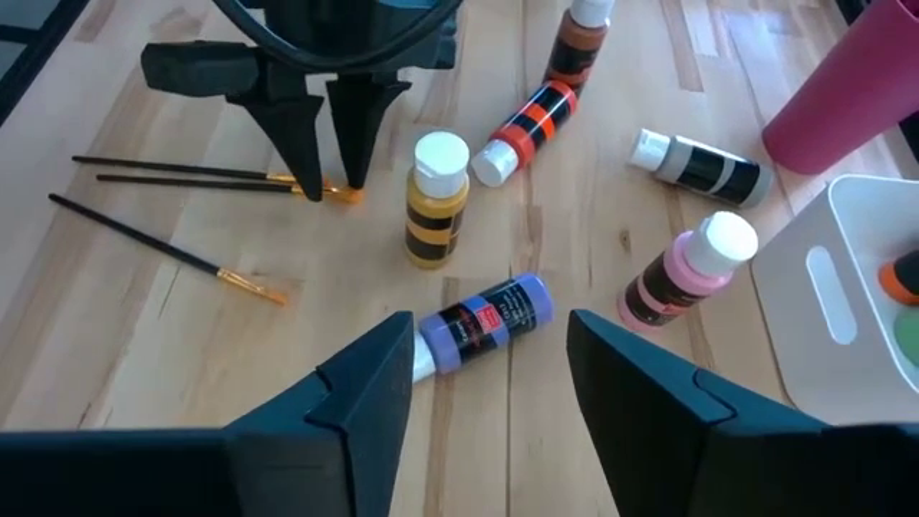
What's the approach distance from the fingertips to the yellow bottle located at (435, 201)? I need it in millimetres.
Approximately 143 mm.
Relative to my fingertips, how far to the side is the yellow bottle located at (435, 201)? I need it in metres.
It comes to 0.02 m to the left.
